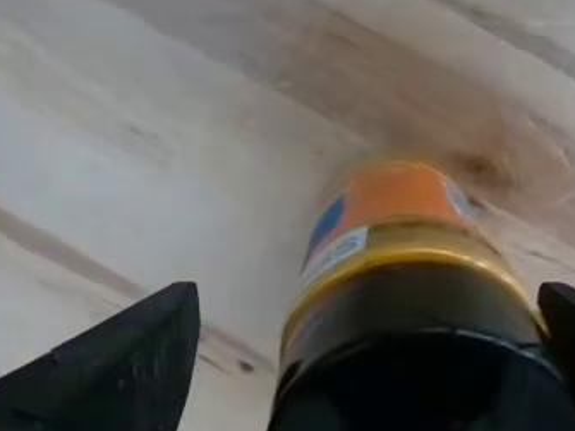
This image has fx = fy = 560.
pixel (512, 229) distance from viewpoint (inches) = 6.9
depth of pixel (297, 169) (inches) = 7.0
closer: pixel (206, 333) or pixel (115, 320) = pixel (115, 320)
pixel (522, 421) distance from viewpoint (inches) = 3.0
